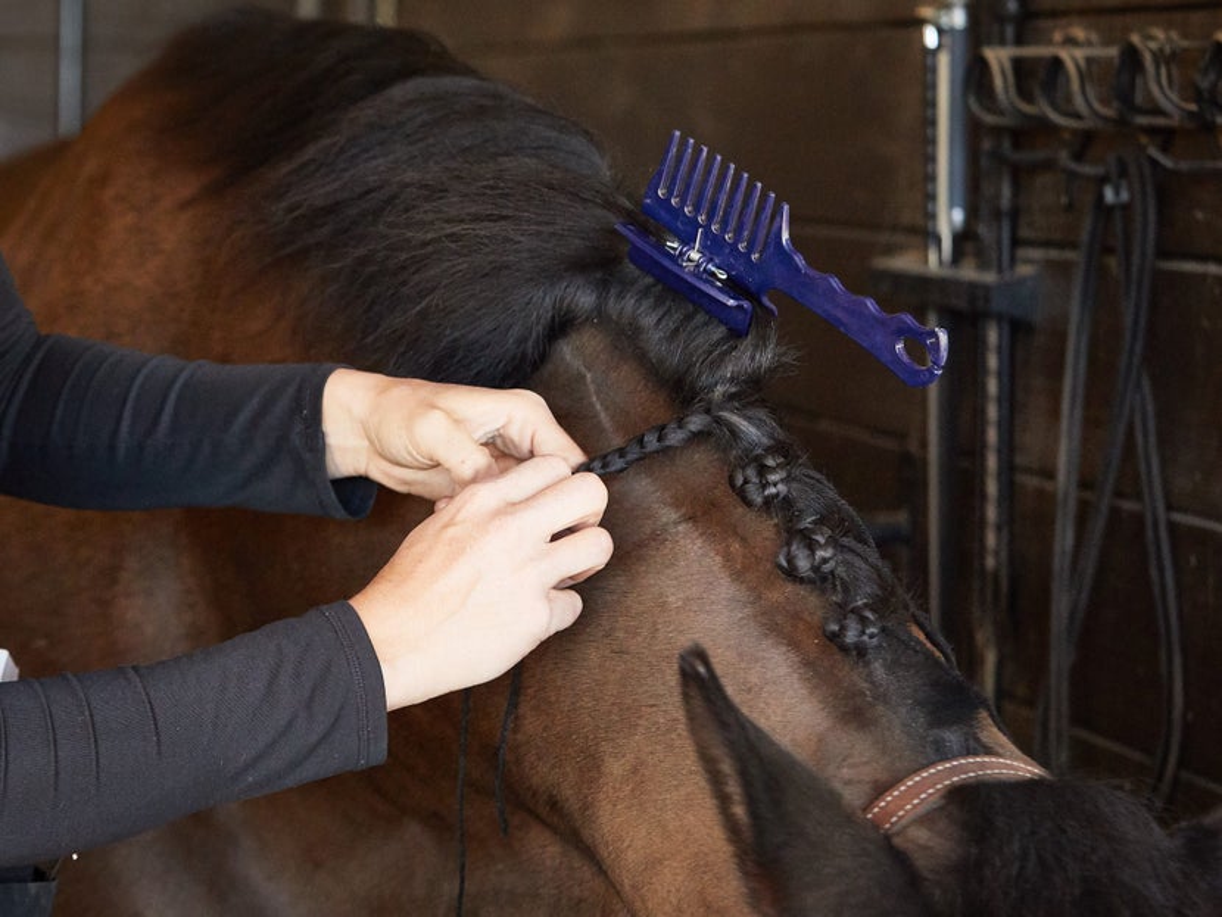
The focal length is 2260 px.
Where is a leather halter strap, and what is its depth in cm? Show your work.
Position in the image: (940, 783)
Edge pixels: (866, 813), (1041, 767)
Size in the image = sqrt((1041 - 866)^2 + (813 - 767)^2) = 181 px
Real size: about 9.4 cm
Depth = focal length * real size / size in the image = 2260 * 9.4 / 181 = 117.4 cm
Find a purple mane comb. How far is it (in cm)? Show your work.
Position in the image: (758, 261)
Edge pixels: (647, 193), (938, 373)
Size in the image = sqrt((938 - 647)^2 + (373 - 193)^2) = 342 px
Real size: about 20.6 cm
Depth = focal length * real size / size in the image = 2260 * 20.6 / 342 = 136.1 cm
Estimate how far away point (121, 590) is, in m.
1.678
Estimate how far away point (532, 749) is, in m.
1.328
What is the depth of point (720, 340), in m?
1.349
